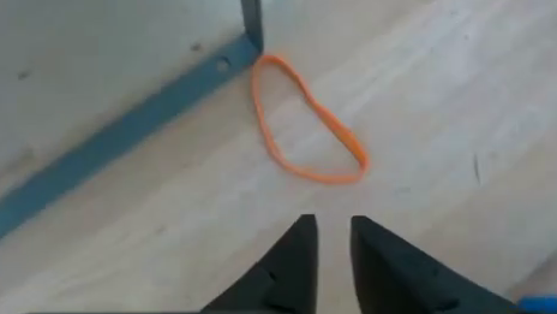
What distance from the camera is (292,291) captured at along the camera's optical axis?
0.064 metres

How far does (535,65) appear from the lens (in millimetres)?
203

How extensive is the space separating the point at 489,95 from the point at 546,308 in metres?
0.109

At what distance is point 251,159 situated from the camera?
0.195m

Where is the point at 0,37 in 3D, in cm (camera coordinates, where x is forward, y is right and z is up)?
(20.4, -14.1, 6.1)

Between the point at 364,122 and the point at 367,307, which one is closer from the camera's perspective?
the point at 367,307

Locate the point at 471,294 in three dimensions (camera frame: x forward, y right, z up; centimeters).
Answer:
(6.1, 3.1, -2.2)

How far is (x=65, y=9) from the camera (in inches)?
8.14

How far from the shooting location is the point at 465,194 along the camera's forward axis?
19.2cm

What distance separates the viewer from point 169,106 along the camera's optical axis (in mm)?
197

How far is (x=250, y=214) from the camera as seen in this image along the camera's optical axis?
0.191 meters

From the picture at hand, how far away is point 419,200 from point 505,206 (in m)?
0.045

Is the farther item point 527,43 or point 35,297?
point 527,43

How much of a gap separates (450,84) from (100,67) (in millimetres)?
182

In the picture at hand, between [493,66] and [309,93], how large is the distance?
0.102 m

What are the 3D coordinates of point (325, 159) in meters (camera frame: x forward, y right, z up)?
(0.195, 0.024, -0.001)

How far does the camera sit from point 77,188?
192 millimetres

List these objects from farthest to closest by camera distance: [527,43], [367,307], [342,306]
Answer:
[527,43] → [342,306] → [367,307]

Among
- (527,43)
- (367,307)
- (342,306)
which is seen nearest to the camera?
(367,307)

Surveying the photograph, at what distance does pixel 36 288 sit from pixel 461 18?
25.4cm

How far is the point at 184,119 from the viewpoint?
0.198m

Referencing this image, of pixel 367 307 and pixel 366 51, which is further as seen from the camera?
pixel 366 51

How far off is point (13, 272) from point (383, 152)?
186mm
